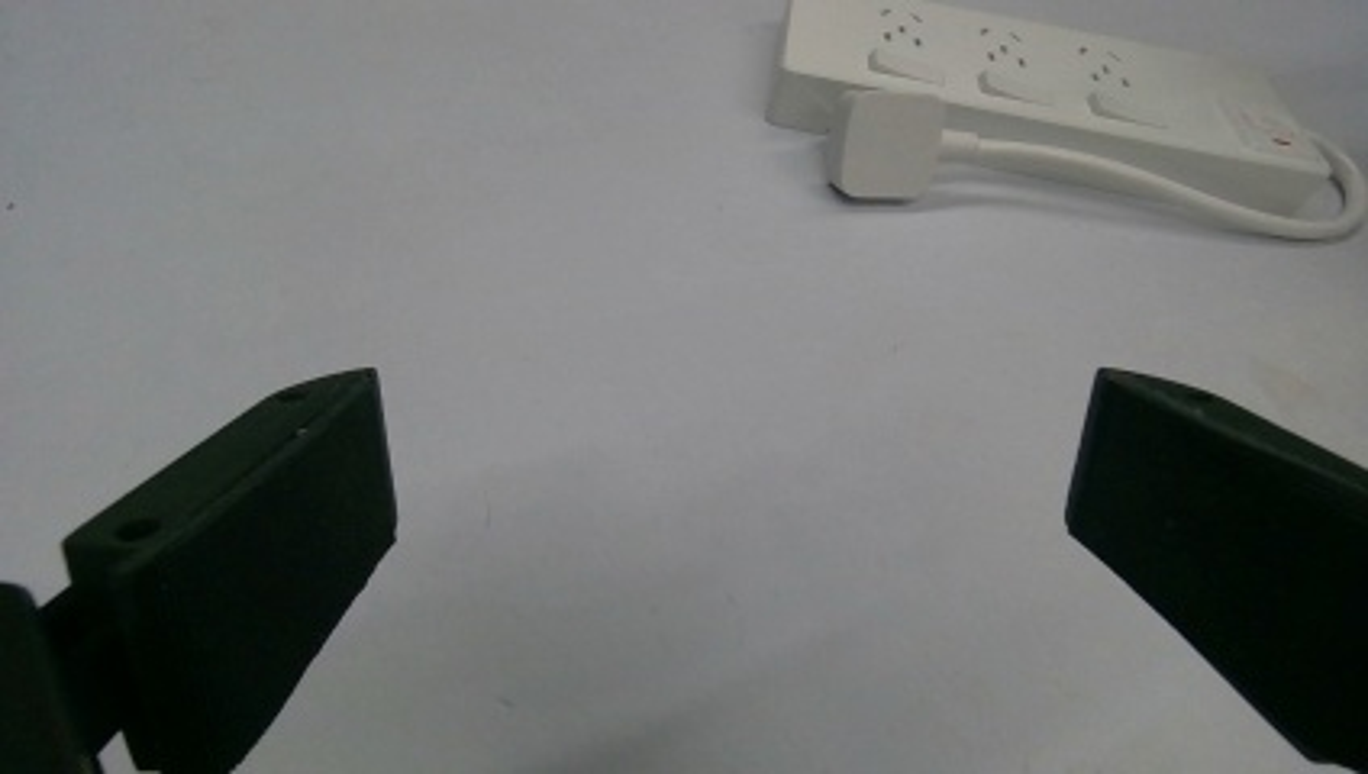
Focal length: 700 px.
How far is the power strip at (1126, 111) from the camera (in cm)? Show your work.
Actual size ≈ 21.1 cm
Edge pixels: (782, 51), (1313, 144)
Apparent size = √((1313 - 782)² + (144 - 51)²) = 539 px
Depth = focal length × actual size / apparent size = 700 × 21.1 / 539 = 27.4 cm
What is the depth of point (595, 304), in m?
0.21
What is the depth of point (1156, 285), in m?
0.25
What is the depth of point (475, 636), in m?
0.15
